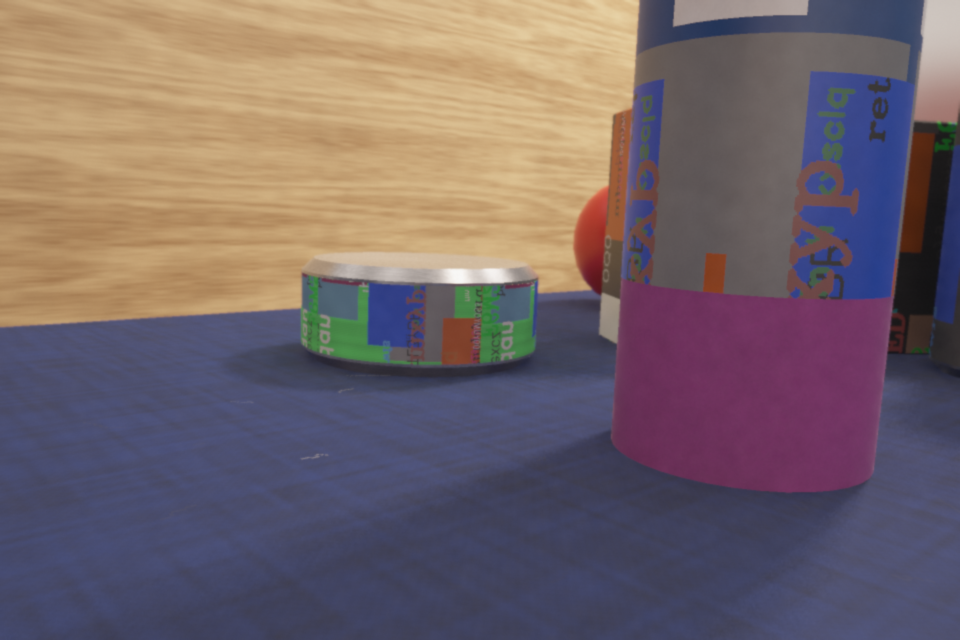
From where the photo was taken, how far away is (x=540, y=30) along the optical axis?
37.16 inches

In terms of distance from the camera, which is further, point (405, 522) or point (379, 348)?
point (379, 348)

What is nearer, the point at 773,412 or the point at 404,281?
the point at 773,412

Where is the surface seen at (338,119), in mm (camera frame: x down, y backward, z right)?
(-193, -781, -137)

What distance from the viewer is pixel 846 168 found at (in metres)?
0.16

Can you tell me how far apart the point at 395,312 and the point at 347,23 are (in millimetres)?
600

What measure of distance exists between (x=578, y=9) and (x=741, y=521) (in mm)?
932

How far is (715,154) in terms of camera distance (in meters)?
0.16

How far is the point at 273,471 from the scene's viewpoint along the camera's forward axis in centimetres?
16.6

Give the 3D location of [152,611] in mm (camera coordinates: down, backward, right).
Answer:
(39, -109, -44)

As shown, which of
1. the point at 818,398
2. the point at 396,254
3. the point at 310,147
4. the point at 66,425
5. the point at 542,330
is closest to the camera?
the point at 818,398

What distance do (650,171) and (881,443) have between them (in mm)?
96

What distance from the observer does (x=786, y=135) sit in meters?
0.16

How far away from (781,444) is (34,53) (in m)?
0.63

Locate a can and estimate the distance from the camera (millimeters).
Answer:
(418, 313), 253 millimeters

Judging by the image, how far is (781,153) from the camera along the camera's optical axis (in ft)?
0.52

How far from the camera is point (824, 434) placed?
6.52 inches

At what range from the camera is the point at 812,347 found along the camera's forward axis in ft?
0.53
